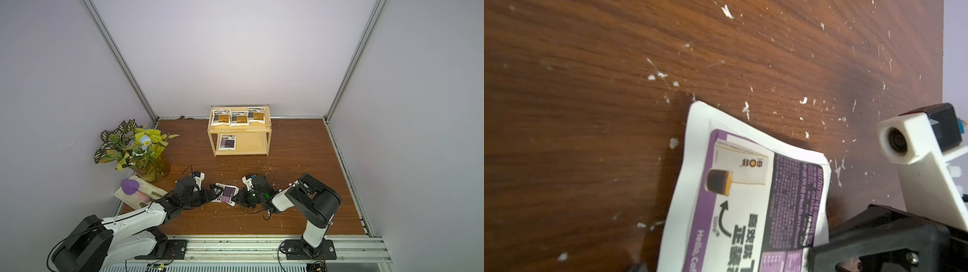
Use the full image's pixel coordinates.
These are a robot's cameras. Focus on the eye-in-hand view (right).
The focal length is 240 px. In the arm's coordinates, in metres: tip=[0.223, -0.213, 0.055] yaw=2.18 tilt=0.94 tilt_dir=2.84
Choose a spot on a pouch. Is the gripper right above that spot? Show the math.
Pouch: pixel (741, 219)
Going straight down, the gripper lands at: (723, 251)
Gap right in the image ~ 0.009 m
Gap up in the image ~ 0.012 m
Image right, in the arm's axes = (cos(yaw), sin(yaw)) = (cos(2.18), sin(2.18)) = (-0.572, 0.820)
Image up, in the arm's axes = (-sin(yaw), cos(yaw)) = (-0.820, -0.572)
Move = gap right * image right + gap up * image up = 0.009 * (-0.572, 0.820) + 0.012 * (-0.820, -0.572) = (-0.015, 0.001) m
New position = tip + move = (0.223, -0.213) + (-0.015, 0.001) = (0.208, -0.212) m
Length of the move = sqrt((-0.015)**2 + 0.001**2) = 0.015 m
Lined up (within 0.02 m)? 0.015 < 0.02, so yes
